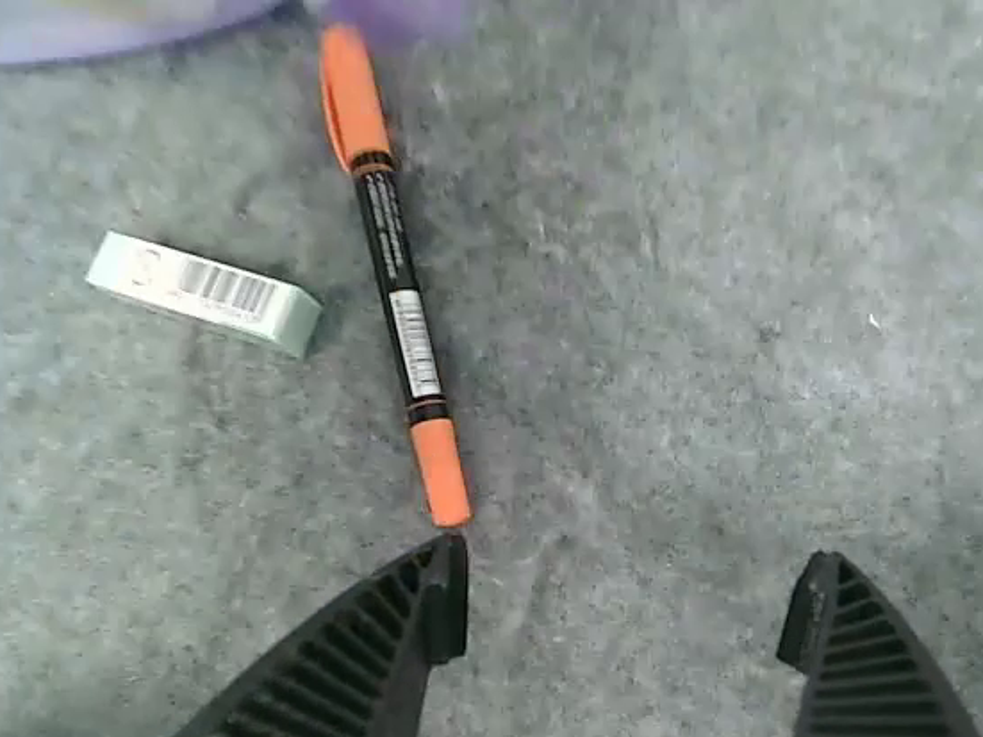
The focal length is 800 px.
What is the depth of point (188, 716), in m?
0.202
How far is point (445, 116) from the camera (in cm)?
22.5
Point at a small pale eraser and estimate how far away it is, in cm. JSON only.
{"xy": [206, 295], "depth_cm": 20.7}
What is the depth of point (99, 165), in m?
0.241
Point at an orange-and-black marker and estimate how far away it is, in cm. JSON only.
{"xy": [395, 304], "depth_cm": 20.6}
